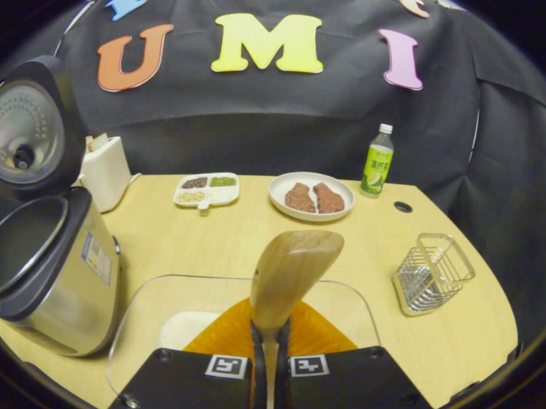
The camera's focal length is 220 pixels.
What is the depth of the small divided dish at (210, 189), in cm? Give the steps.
Actual span ~ 16.2 cm
Opposite edges: (174, 193), (239, 188)
Apparent span = sqrt((239 - 174)**2 + (193 - 188)**2) = 65 px
Distance from the camera = focal length * actual span / apparent span = 220 * 16.2 / 65 = 54.8 cm
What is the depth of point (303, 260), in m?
0.082
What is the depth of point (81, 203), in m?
0.185
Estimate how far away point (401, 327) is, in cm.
21.5
